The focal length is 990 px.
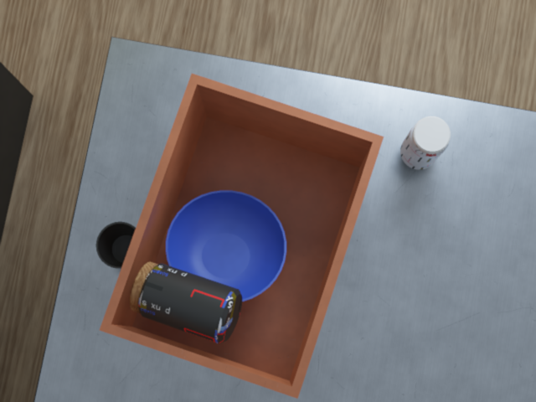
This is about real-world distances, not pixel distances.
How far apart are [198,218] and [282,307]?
0.681ft

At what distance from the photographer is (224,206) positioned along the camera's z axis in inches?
62.73

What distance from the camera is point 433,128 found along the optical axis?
1535 mm

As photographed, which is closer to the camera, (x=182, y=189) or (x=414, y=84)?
(x=182, y=189)

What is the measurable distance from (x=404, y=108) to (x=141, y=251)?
1.723 feet

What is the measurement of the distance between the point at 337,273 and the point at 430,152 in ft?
0.839

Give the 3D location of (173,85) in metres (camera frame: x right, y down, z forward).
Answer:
(-0.161, -0.197, 1.696)

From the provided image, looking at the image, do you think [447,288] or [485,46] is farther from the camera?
[485,46]

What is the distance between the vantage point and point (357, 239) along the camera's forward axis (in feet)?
5.439

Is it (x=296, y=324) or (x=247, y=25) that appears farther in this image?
(x=247, y=25)

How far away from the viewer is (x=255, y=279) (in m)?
1.561

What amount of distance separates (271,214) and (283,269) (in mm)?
124

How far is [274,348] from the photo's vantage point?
5.349 ft

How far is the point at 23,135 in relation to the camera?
2369 millimetres

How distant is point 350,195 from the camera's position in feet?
5.464

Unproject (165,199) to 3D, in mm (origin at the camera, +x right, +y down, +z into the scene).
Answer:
(-159, -2, 1537)

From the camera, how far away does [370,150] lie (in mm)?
1455
